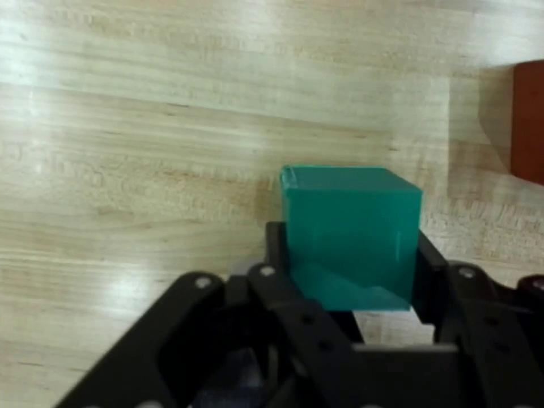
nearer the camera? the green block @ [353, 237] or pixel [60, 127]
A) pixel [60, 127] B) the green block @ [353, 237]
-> B)
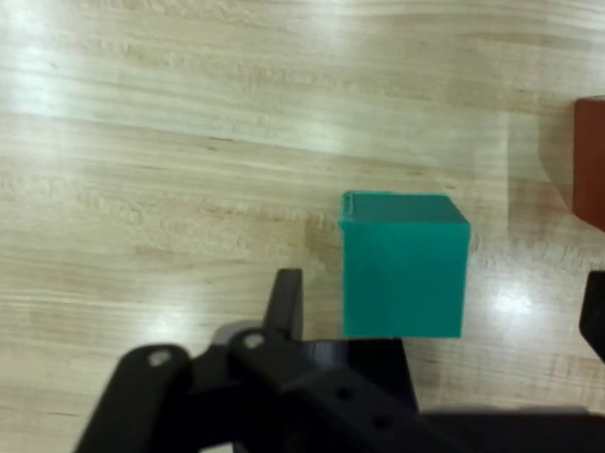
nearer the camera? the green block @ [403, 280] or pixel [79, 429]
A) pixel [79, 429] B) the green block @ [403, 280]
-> B)
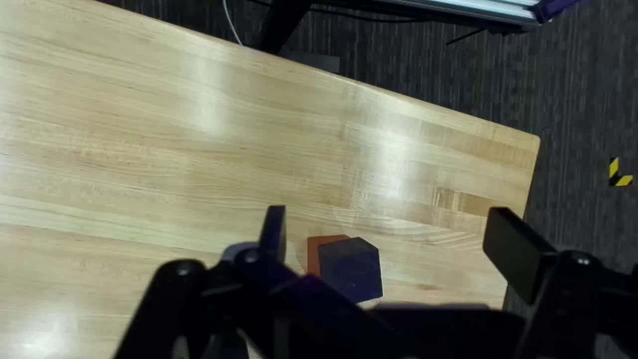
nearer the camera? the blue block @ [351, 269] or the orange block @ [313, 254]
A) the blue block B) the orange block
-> A)
